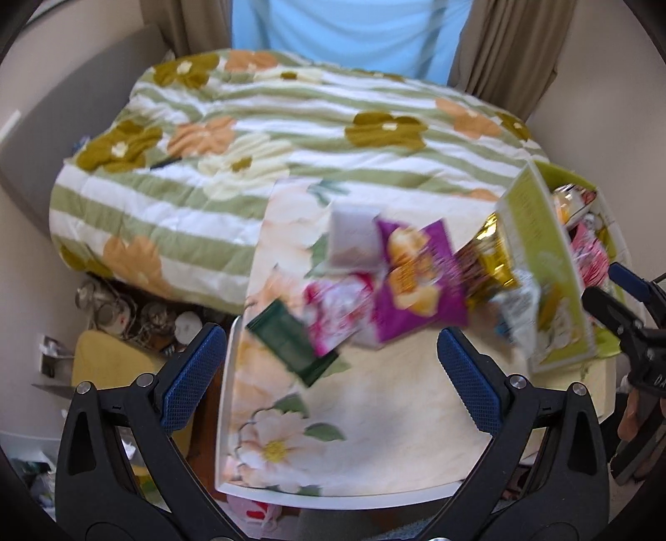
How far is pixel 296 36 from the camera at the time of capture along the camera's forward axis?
3.389ft

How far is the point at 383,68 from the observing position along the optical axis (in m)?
1.173

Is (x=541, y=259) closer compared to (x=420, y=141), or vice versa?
(x=541, y=259)

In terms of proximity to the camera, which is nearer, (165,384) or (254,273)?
(165,384)

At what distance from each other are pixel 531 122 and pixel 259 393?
1729 millimetres

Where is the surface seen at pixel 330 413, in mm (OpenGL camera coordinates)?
(-3, -174, -242)

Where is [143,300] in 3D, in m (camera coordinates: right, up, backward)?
(-0.799, -0.193, -0.850)

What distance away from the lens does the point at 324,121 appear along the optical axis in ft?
2.516

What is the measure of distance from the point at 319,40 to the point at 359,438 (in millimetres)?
1628

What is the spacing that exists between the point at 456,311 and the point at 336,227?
0.177m

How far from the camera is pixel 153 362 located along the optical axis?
0.523 meters

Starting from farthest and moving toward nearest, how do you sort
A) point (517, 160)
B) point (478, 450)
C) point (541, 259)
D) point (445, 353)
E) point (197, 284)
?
point (517, 160) > point (197, 284) > point (541, 259) > point (478, 450) > point (445, 353)

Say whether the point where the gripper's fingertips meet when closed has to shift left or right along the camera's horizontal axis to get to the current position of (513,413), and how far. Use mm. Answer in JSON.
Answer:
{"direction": "right", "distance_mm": 52}

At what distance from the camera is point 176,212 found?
0.581 meters

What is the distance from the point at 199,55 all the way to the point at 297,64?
473 mm

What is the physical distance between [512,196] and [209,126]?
0.908 m

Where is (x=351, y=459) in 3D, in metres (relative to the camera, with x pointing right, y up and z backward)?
(0.020, -0.225, -0.215)

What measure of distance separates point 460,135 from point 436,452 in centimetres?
96.3

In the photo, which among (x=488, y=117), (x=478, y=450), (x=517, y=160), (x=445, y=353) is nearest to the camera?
(x=445, y=353)

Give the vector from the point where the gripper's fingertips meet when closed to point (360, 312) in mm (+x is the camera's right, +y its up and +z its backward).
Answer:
(28, -23, -121)

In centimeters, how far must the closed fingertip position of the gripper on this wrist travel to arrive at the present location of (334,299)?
12.5

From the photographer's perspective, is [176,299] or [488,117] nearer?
[176,299]

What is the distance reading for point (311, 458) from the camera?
213 millimetres

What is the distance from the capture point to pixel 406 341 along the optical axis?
0.285 metres

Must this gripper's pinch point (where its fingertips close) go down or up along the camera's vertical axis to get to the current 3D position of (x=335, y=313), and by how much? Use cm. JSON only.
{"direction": "down", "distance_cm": 2.3}

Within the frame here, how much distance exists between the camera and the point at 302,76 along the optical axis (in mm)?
843

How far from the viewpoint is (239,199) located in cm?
60.8
